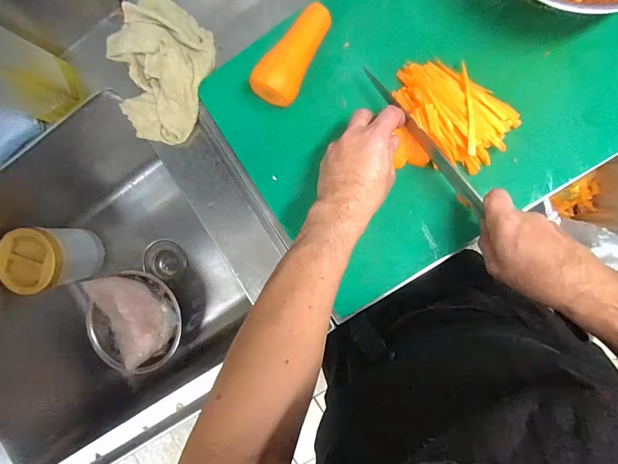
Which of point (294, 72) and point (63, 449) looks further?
point (63, 449)

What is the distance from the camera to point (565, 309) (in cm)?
29.8

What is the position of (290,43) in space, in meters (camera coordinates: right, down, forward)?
(-0.023, -0.224, 0.399)

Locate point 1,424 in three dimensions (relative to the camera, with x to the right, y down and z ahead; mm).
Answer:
(-528, 329, 580)

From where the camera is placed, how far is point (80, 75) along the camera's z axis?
533 mm

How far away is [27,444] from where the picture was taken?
1.950 feet

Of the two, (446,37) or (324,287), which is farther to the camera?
(446,37)

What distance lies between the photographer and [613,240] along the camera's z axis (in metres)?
0.697

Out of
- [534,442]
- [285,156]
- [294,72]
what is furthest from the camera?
[285,156]

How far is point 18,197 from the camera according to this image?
719 millimetres

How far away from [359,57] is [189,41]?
23.6cm

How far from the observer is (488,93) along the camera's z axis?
0.416m

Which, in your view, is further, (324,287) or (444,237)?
(444,237)

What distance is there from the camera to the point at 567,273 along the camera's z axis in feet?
0.984

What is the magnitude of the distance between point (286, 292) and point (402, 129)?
0.861ft

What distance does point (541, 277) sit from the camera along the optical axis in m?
0.312

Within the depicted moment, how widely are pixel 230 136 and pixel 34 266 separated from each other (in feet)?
1.892

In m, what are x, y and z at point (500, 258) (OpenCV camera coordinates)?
(0.191, 0.026, 0.343)

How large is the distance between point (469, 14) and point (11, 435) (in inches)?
37.77

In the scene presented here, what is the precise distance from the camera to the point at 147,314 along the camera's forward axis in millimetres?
753

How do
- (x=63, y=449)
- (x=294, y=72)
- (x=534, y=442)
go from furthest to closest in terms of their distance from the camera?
1. (x=63, y=449)
2. (x=294, y=72)
3. (x=534, y=442)

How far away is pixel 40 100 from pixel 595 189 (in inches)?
48.04

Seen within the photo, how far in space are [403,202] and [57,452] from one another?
0.772m
